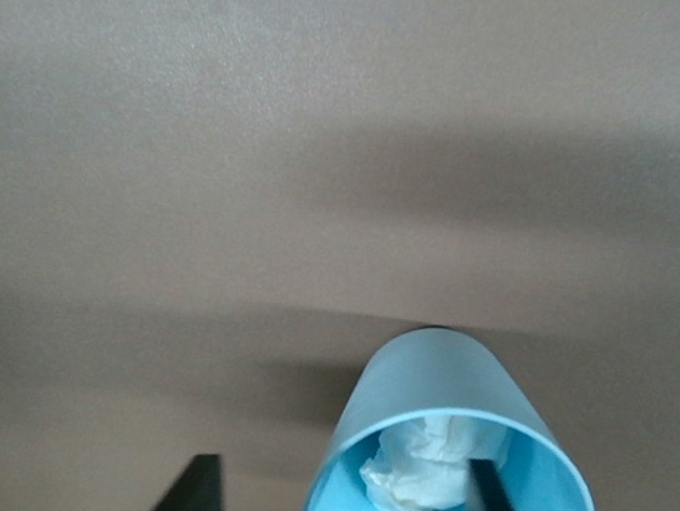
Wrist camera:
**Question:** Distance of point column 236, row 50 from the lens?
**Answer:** 0.199 m

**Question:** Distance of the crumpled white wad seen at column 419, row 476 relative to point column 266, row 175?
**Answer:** 0.116 m

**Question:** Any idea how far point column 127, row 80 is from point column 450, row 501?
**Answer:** 0.181 m

